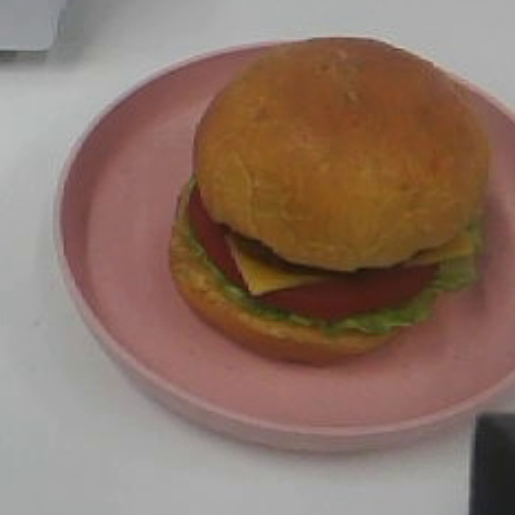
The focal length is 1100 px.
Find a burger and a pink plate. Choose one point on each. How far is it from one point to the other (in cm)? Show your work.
Burger: at (326, 221), depth ≈ 36.9 cm
Pink plate: at (441, 370), depth ≈ 41.3 cm
Difference in the image plane ≈ 7.5 cm
Depth difference = 41.3 - 36.9 = 4.4 cm
Distance = √(difference in the image plane² + depth difference²) = √(7.5² + 4.4²) = 8.7 cm
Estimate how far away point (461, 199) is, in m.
0.380
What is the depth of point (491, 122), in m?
0.479
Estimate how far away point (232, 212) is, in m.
0.389
